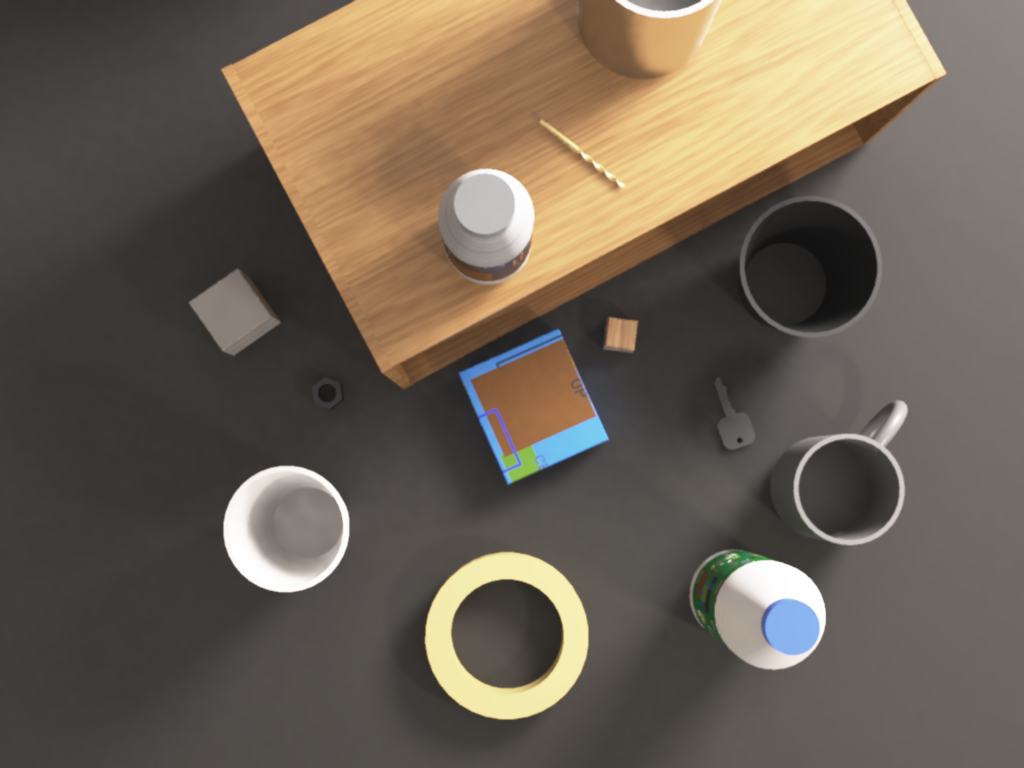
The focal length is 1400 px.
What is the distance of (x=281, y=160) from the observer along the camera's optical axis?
0.797 m

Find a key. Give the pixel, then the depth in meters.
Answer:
[732, 422], 0.955 meters

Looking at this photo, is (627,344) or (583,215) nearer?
(583,215)

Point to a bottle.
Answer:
(758,608)

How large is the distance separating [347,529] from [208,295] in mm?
191

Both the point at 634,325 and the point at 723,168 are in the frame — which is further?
the point at 634,325

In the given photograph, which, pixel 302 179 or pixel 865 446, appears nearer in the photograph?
pixel 302 179

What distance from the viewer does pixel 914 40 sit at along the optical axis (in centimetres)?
80.3

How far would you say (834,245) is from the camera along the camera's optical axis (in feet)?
3.041

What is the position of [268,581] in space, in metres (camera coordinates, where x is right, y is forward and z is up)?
(-0.149, 0.857, -0.121)

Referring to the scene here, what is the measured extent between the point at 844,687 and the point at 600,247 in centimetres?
36.7

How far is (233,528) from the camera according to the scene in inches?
33.95

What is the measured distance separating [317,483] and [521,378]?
0.496ft

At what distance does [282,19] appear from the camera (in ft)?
3.195

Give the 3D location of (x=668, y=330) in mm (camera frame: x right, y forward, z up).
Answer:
(108, 962, 37)

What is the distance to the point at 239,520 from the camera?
87.3 centimetres

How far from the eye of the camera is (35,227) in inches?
37.98

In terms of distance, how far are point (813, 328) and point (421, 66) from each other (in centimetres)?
30.5

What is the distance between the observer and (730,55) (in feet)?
2.632
